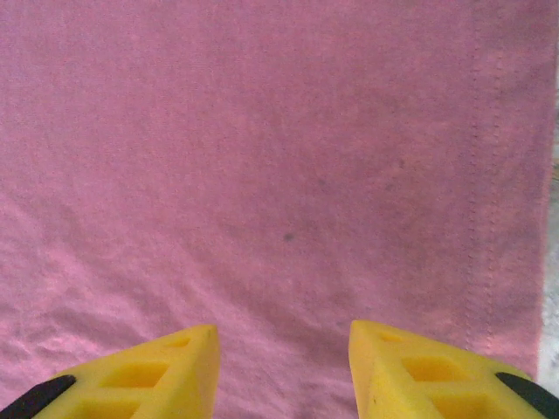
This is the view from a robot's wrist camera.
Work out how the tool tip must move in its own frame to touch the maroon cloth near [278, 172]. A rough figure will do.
0 centimetres left, then 3 centimetres up, then 6 centimetres forward
